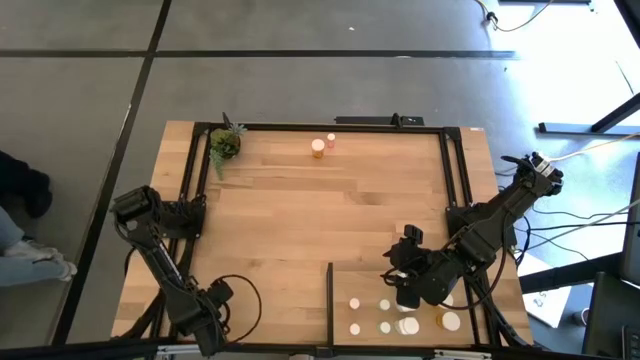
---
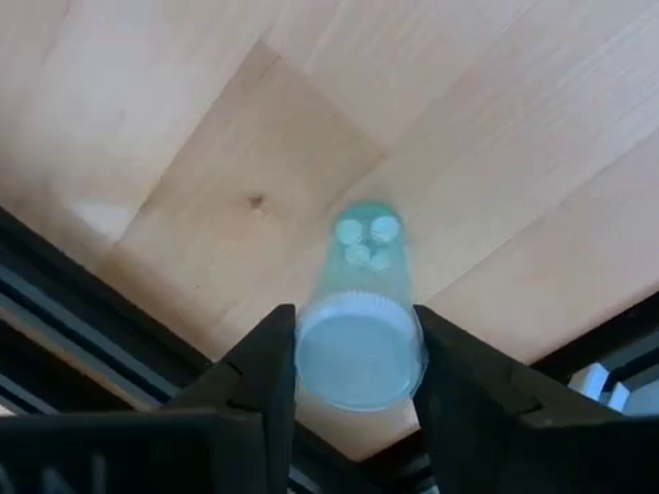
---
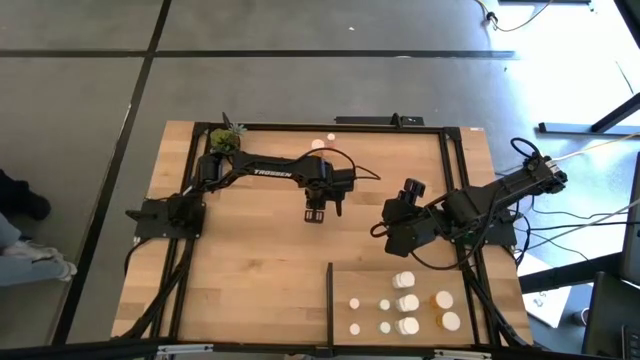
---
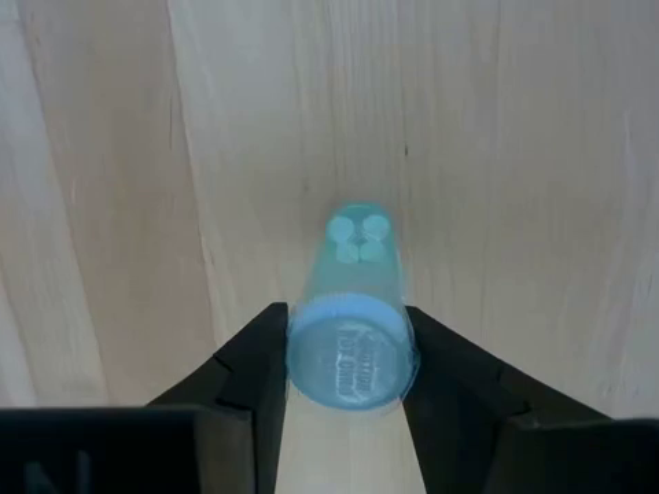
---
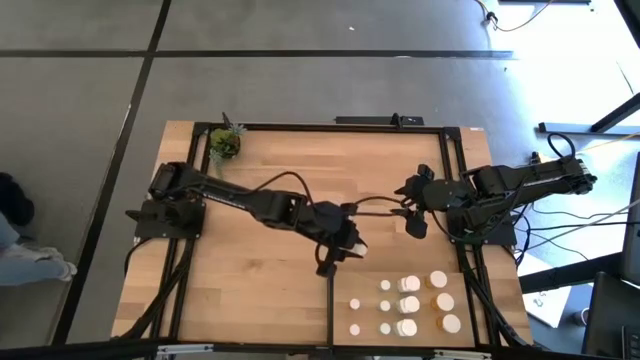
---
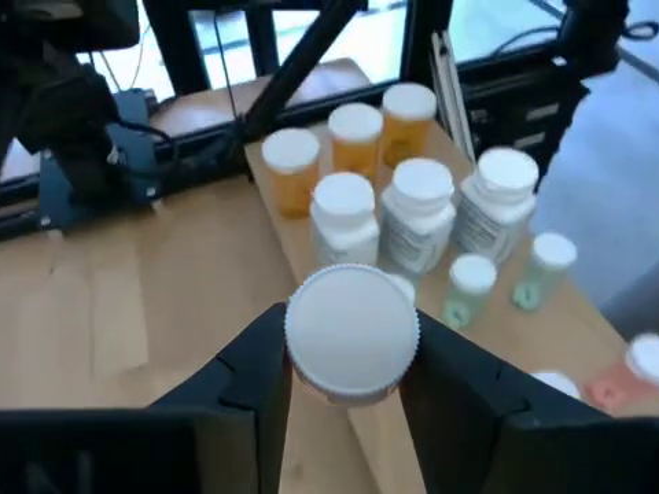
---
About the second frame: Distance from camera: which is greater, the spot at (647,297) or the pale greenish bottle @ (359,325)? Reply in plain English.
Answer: The spot at (647,297) is the farther one.
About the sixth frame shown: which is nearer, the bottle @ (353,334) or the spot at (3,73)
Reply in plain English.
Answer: Closer: the bottle @ (353,334)
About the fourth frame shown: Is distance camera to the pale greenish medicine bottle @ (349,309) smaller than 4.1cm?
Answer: nope
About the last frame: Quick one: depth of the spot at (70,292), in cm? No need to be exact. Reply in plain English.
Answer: About 40cm from the camera.
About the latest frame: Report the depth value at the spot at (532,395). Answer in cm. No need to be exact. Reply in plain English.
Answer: It's roughly 7cm from the lens.
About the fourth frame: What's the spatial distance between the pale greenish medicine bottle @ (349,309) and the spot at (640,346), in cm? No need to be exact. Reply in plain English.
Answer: Around 12cm, point to point.
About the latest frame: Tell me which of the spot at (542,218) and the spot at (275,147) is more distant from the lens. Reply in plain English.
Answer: The spot at (542,218) is the more distant one.
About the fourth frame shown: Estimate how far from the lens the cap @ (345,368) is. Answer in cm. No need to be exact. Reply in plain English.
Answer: Looks like 9cm.
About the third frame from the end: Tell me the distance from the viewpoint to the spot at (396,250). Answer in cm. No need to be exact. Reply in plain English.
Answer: 14cm, roughly.
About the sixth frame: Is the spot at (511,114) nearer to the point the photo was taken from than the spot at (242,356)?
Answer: nope
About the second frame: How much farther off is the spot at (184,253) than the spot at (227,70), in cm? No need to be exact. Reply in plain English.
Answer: That's about 3cm.
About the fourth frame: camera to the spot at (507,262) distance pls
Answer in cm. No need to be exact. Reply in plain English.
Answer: I'd estimate 14cm.
